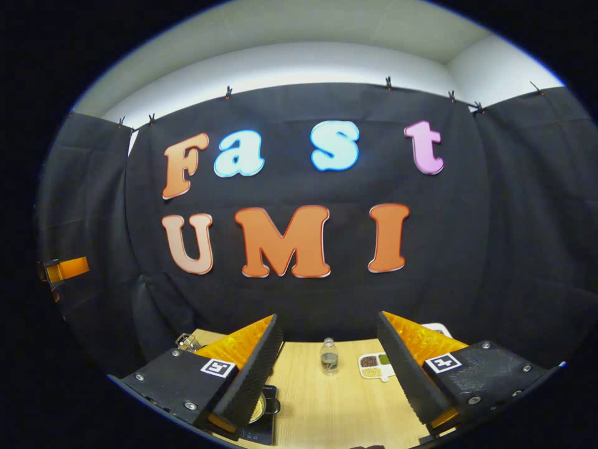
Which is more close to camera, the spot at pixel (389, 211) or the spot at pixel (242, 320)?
spot at pixel (389, 211)
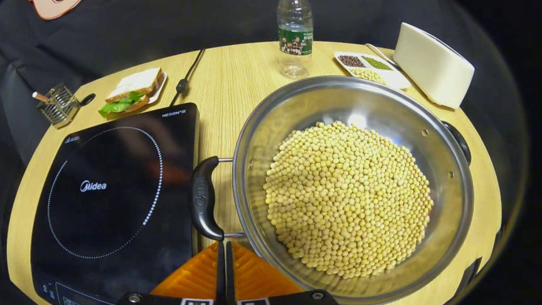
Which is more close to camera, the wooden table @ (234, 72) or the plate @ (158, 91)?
plate
